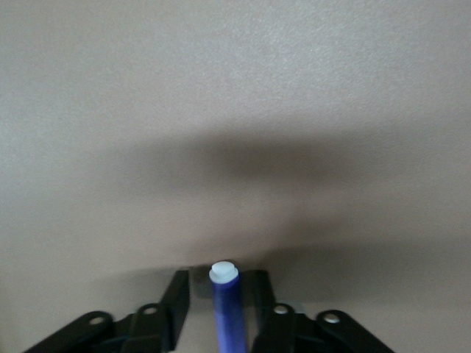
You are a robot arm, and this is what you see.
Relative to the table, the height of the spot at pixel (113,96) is 0 mm.
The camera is 131 mm above the table.
